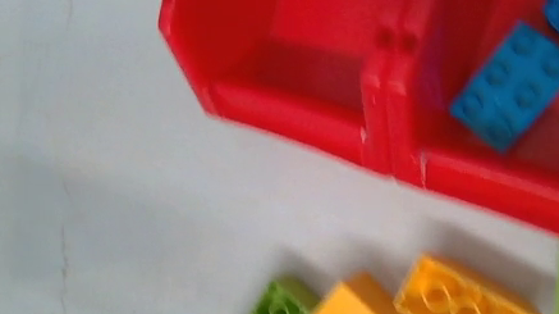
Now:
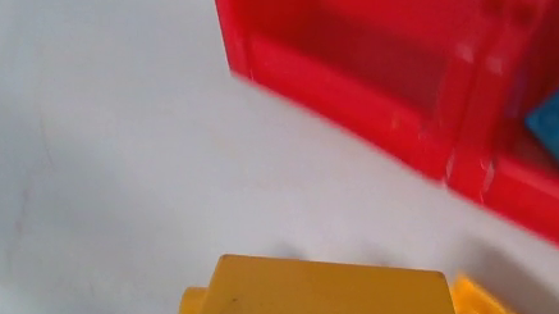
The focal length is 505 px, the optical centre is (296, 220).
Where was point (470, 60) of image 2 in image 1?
[377, 85]
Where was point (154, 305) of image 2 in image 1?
out of view
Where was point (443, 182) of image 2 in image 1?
[392, 178]
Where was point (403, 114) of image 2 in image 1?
[346, 128]
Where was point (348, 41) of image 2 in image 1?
[299, 64]
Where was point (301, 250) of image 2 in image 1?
[296, 250]
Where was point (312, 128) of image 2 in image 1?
[285, 144]
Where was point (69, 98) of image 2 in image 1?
[81, 153]
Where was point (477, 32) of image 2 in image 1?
[377, 62]
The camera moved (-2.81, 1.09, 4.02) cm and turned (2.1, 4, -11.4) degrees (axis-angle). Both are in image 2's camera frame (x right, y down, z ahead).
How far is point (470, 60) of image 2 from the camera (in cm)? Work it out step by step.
In image 1: (377, 85)
Lens distortion: small
With the camera's turn undone = (377, 85) rotated by (-2.1, -4, 11.4) degrees = (364, 121)
Shift in x = 364 − 470 = -106 px
Pixels from centre = 364 − 296 = 68 px
Depth = (focal length × move right − pixels from centre × move ahead) / shift = (505 × (-2.81) − 68 × 4.02) / (-106) = (-1419.05 − 273.36) / (-106) = -1692.41 / (-106) = 16.0 cm
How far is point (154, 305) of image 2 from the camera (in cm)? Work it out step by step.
In image 1: out of view, so can't triangulate
Estimated depth ≈ 30.8 cm
